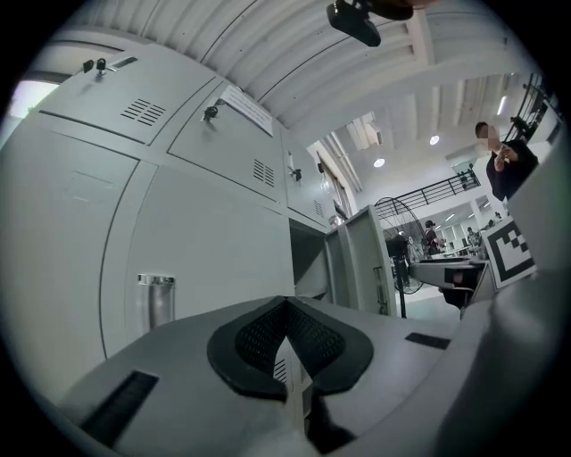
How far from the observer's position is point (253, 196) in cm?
27.7

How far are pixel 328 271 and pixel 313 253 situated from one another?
0.126 m

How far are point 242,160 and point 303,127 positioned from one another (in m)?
1.450

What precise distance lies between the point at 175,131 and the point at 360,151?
17.811 feet

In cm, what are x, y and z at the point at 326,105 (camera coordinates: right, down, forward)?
(42.6, -131.6, 110.5)

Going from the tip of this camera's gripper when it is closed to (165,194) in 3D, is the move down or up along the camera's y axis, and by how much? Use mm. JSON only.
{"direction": "up", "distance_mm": 101}

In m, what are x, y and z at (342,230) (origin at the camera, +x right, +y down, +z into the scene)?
(0.184, 0.006, 0.423)

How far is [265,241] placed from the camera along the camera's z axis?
267 millimetres

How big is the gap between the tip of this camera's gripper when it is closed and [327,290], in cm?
45.8

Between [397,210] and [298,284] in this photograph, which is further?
[397,210]

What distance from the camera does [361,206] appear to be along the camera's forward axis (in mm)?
5045

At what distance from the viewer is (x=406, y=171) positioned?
11.918 ft

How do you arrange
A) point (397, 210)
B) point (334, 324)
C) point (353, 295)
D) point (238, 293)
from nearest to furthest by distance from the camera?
point (334, 324)
point (238, 293)
point (353, 295)
point (397, 210)

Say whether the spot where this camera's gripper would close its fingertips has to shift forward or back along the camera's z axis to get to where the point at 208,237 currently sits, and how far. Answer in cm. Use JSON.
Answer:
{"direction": "forward", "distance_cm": 7.1}

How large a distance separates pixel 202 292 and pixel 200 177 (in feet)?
0.583

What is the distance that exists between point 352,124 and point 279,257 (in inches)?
196.93

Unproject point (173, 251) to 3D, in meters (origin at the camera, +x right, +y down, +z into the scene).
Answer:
(-0.142, 0.028, 0.140)

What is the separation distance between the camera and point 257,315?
0.074 meters

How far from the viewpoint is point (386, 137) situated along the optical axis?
3520mm

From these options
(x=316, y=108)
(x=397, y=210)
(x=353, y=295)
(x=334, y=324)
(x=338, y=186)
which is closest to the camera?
(x=334, y=324)

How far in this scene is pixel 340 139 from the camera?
3.773 m

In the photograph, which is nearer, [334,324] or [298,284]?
[334,324]

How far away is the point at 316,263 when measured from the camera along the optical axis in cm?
56.5

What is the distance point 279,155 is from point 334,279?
0.476 meters

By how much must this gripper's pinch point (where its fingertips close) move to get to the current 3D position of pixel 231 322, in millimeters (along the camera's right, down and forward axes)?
(-39, -1, -47)

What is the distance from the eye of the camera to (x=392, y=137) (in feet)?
11.522
